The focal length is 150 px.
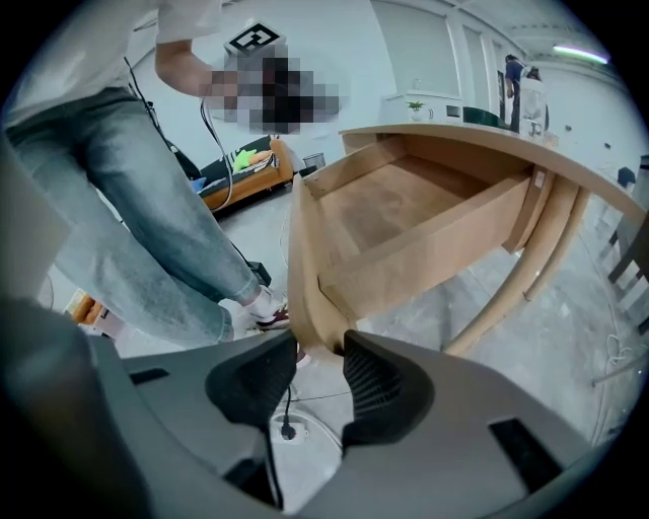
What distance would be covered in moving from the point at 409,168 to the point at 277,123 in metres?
0.277

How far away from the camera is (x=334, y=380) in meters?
0.333

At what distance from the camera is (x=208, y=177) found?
1680 millimetres

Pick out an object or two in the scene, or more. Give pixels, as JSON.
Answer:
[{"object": "drawer", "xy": [407, 213]}]

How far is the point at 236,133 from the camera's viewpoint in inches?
56.97

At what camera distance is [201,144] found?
1.407 m

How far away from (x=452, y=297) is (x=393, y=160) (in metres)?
0.458

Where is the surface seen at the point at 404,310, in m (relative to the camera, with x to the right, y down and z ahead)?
(0.251, 0.173, 0.428)

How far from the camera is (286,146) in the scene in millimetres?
1588

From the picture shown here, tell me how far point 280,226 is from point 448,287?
0.992m

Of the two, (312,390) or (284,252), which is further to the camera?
(284,252)

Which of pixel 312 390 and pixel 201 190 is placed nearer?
pixel 312 390

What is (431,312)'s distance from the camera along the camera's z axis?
394 millimetres

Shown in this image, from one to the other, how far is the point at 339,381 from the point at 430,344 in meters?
0.267

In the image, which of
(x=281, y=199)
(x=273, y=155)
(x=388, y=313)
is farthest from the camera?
(x=281, y=199)

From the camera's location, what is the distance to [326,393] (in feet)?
1.025

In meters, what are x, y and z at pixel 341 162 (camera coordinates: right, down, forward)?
(0.044, -0.234, 0.349)

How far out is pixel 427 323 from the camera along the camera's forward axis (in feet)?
1.233
